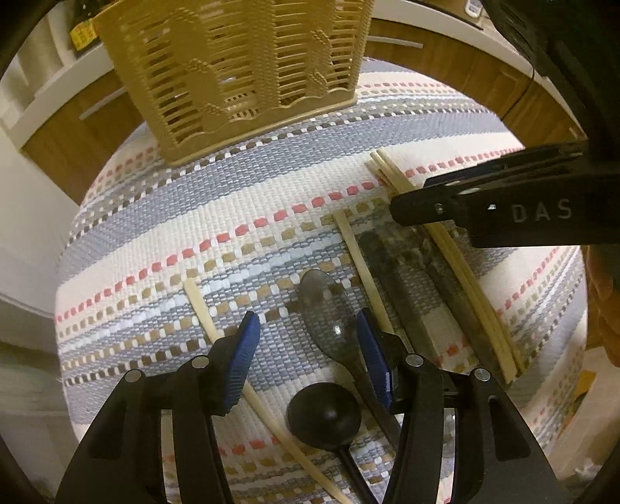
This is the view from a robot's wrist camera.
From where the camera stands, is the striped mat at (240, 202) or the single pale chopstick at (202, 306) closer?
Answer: The single pale chopstick.
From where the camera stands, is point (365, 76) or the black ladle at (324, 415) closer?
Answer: The black ladle at (324, 415).
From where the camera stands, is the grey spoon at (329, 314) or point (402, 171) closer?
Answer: The grey spoon at (329, 314).
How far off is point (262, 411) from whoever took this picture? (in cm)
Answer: ~10.8 cm.
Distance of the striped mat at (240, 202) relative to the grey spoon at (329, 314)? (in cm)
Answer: ~9.1 cm.
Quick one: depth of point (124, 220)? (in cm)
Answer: ~14.5 cm.
